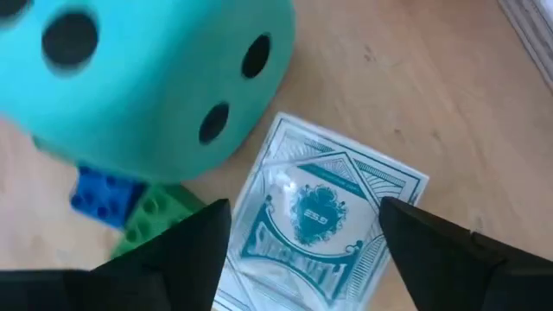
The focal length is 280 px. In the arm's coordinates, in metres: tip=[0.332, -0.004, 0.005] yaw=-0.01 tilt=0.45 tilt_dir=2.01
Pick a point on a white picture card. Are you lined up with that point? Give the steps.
White picture card: at (320, 215)
Spot straight below the gripper: (308, 203)
Offset right in the image ≈ 0.005 m
Offset up in the image ≈ -0.005 m
Image right, in the arm's axes = (cos(yaw), sin(yaw)) = (cos(-0.01), sin(-0.01)) = (1.000, -0.010)
Image up, in the arm's axes = (-sin(yaw), cos(yaw)) = (0.010, 1.000)
Move = offset right * image right + offset up * image up = 0.005 * (1.000, -0.010) + (-0.005) * (0.010, 1.000) = (0.005, -0.005) m
New position = tip + move = (0.332, -0.004) + (0.005, -0.005) = (0.337, -0.009) m
Distance to move = sqrt(0.005^2 + (-0.005)^2) = 0.007 m
Lined up (within 0.02 m)? 0.007 < 0.02, so yes
